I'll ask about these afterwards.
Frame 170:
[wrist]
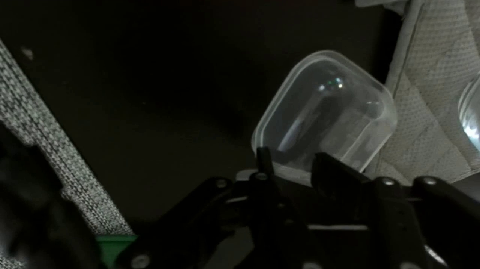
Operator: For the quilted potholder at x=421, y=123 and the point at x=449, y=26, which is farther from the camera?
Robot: the quilted potholder at x=421, y=123
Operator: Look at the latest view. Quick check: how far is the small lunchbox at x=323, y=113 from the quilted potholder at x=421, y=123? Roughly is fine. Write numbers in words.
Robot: eleven centimetres
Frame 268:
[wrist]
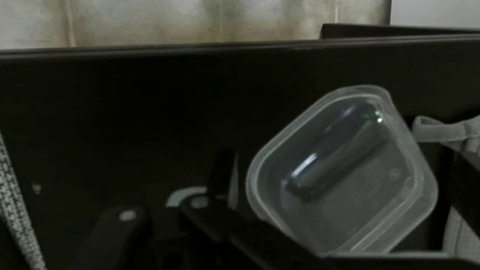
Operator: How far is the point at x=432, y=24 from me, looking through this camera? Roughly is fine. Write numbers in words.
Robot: eighty-six centimetres
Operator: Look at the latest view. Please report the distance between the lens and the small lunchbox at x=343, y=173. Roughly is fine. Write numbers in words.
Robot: twenty-one centimetres
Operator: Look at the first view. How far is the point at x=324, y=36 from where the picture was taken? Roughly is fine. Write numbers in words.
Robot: seventeen centimetres
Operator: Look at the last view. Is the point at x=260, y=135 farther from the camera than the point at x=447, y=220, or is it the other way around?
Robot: the point at x=447, y=220
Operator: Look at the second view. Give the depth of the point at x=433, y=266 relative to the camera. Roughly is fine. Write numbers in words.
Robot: nine centimetres
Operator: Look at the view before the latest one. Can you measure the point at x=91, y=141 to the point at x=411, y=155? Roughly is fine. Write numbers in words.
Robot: twenty-five centimetres
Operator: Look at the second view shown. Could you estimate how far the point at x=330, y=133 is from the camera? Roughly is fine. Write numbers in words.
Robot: twenty centimetres
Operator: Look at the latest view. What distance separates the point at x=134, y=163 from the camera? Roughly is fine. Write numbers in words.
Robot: eighteen centimetres
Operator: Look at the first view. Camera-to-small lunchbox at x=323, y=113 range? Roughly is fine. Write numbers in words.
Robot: eighteen centimetres
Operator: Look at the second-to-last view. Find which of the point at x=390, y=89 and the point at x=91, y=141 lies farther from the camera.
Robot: the point at x=390, y=89
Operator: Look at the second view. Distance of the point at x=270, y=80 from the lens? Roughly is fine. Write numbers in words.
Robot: nineteen centimetres
